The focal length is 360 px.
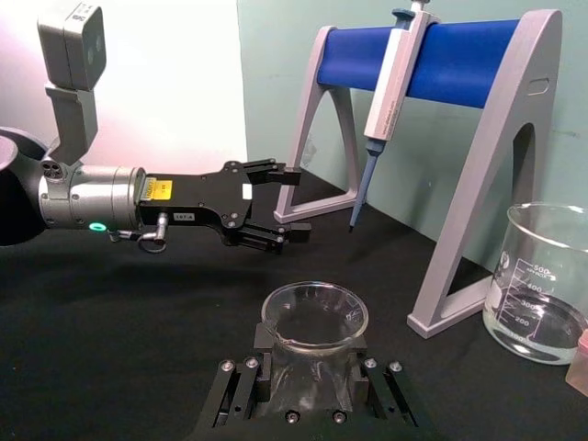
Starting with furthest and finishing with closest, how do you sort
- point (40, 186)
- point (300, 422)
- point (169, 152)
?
1. point (169, 152)
2. point (40, 186)
3. point (300, 422)

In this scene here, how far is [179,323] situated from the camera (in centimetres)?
35.5

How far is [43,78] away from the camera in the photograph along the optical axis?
2.709 feet

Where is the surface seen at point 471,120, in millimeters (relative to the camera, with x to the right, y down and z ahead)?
(212, -118, 423)

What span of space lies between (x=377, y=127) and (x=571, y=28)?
18.5 centimetres

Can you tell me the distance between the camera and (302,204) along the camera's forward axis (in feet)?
2.056

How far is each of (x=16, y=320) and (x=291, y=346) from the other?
361mm

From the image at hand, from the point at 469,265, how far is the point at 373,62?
0.272 metres

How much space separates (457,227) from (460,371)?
122mm

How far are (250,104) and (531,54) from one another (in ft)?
2.599

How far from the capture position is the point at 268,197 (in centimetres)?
65.2

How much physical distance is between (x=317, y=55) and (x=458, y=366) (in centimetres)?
39.8

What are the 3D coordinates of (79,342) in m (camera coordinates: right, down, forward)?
(-0.198, 0.113, 0.334)

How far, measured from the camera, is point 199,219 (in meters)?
0.319

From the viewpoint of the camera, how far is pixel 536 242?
0.908 ft

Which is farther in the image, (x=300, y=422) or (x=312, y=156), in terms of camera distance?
(x=312, y=156)

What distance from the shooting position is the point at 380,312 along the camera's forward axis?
372 millimetres

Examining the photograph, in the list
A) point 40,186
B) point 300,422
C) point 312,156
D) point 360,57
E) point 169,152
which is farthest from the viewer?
point 169,152

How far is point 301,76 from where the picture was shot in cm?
72.3

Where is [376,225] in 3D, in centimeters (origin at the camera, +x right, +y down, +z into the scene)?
(12.9, 0.7, 55.1)

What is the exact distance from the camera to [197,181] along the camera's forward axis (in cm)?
32.8

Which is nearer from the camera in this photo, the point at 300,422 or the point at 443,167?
the point at 300,422

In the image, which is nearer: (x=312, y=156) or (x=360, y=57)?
(x=360, y=57)
